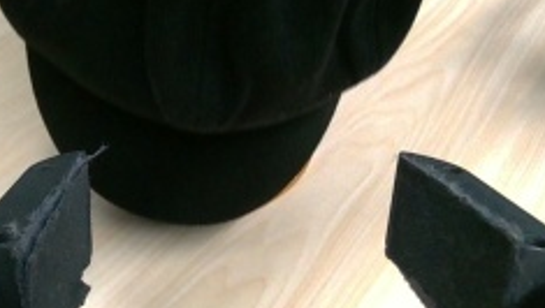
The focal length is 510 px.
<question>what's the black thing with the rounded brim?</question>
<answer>It's a black cap.</answer>
<question>Please tell me the depth of the cap near (205, 17) as seen from the camera.</question>
<answer>6.7in.</answer>
<question>Which is farther from the spot the photo was taken from, point (189, 181) or point (311, 56)?</question>
<answer>Point (189, 181).</answer>
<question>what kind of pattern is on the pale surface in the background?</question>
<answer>wavy streaked grain</answer>
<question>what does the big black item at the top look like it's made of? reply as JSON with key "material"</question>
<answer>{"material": "fabric"}</answer>
<question>How far does the camera sit from point (383, 191)?</question>
<answer>13.7in.</answer>
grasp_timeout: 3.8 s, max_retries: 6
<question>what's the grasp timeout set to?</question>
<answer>The grasp timeout is set to 3.8 s.</answer>
<question>Ranking point (298, 38) and point (68, 126) by distance from the camera, which comes out farther?</question>
<answer>Point (68, 126).</answer>
